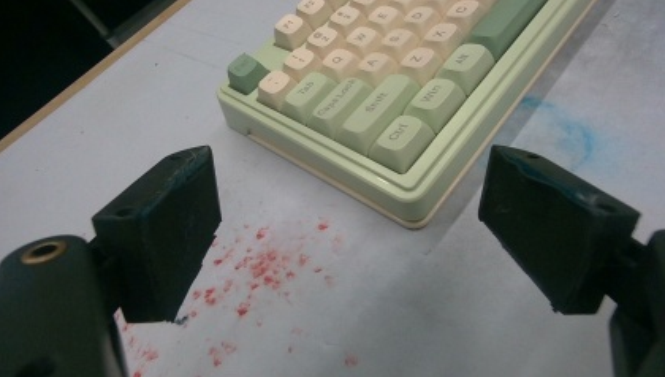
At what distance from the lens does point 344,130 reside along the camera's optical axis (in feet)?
0.478

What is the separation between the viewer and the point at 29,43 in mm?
1268

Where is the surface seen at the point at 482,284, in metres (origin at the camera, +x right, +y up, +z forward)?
(0.053, -0.034, 0.122)

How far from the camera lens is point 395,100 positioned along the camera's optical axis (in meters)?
0.146

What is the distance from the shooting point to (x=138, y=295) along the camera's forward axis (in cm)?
7.1

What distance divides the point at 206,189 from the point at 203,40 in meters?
0.277

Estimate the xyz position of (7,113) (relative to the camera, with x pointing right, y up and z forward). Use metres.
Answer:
(-1.284, 0.297, 1.352)

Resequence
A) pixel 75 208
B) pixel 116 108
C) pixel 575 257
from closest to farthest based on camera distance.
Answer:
1. pixel 575 257
2. pixel 75 208
3. pixel 116 108

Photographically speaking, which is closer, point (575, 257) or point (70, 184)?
point (575, 257)

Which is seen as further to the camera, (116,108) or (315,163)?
(116,108)

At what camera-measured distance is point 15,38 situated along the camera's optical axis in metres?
1.242

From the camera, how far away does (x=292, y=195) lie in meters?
0.175

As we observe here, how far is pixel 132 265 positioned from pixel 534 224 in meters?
0.089

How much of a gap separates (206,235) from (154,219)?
24mm

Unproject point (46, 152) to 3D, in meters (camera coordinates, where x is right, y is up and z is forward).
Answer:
(-0.246, 0.031, 0.293)

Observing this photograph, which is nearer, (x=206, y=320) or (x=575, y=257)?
(x=575, y=257)

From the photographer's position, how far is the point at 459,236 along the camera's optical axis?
0.440ft

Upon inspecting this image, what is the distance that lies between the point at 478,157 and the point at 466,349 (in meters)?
0.079

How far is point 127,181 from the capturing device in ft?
0.754

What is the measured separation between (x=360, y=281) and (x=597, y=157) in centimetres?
10.5

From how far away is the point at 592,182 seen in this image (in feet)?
0.421

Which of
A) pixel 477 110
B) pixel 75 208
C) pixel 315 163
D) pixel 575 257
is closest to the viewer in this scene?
pixel 575 257

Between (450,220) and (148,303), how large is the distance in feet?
0.362
